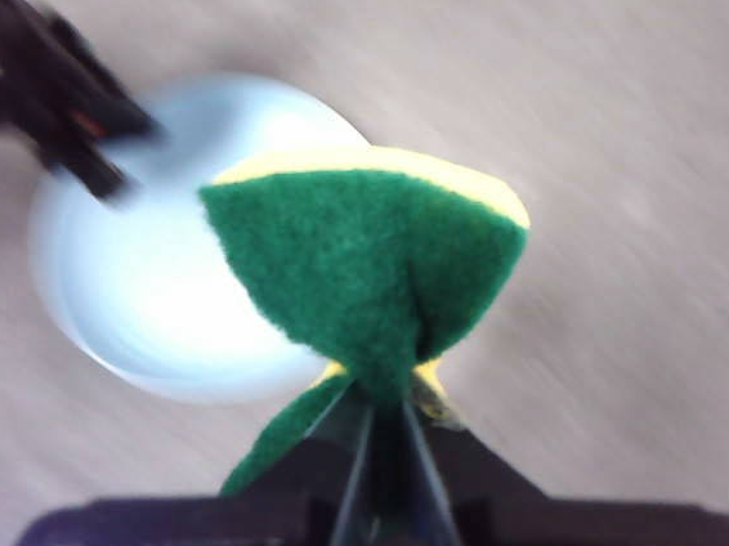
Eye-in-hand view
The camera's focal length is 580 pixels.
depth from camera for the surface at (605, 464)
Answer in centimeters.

33.0

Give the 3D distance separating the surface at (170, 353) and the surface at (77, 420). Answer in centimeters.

6.0

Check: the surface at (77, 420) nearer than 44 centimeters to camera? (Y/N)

Y

